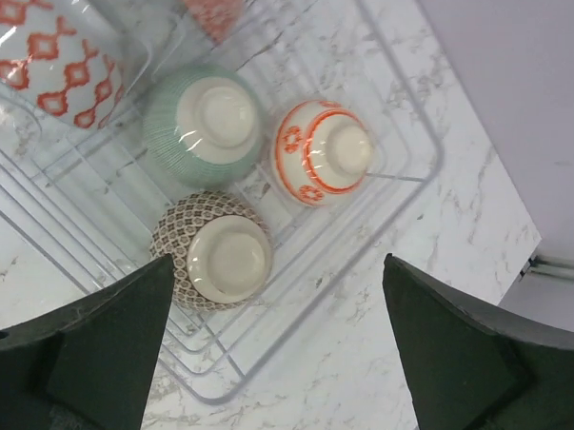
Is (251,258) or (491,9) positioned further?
(491,9)

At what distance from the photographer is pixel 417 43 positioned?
0.486 metres

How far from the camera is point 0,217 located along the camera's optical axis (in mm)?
300

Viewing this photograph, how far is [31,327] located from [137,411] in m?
0.048

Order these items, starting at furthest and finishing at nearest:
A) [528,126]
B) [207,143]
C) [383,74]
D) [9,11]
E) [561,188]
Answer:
1. [561,188]
2. [528,126]
3. [383,74]
4. [207,143]
5. [9,11]

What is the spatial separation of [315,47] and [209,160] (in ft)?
0.684

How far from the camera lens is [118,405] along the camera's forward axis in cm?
9.9

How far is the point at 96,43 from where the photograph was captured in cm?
22.3

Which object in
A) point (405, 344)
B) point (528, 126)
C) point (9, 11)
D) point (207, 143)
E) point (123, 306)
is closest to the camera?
point (123, 306)

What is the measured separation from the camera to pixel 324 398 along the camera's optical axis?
0.451 meters

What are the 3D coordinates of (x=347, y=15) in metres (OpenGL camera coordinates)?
(0.072, 0.235, -0.437)

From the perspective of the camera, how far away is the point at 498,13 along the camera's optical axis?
1.402ft

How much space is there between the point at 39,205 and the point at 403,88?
0.426 metres

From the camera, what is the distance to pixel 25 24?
19.6 cm

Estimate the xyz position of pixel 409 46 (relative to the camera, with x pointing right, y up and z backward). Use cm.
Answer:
(15.9, 21.8, -48.0)

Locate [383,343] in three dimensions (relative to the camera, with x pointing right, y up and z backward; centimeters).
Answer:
(12.6, -16.9, -48.7)

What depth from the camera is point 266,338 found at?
41.2cm

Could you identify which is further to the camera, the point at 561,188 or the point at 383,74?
the point at 561,188

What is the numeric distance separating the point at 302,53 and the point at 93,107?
0.825ft

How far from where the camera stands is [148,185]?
34.9 cm

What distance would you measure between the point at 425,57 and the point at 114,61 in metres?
0.407

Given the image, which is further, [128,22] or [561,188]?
[561,188]

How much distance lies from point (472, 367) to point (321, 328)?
377mm
